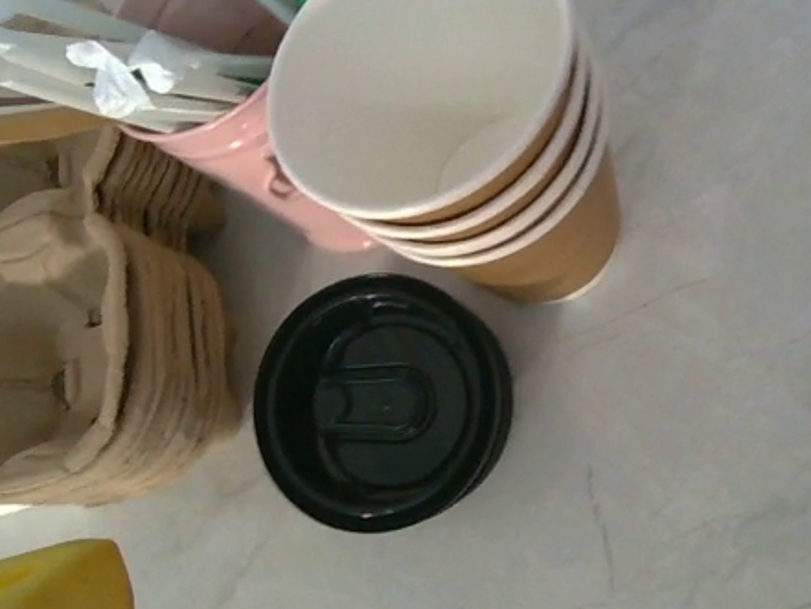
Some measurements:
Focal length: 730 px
Is the top cup at (422, 68) positioned on the right of my jaws?
(A) Yes
(B) No
B
Can you confirm whether the gripper is to the right of the black lid at (381, 396)?
(A) Yes
(B) No
A
As seen in the frame, should the black lid at (381, 396) be carried up or down to reach the top cup at (422, 68)?
(A) up
(B) down
A
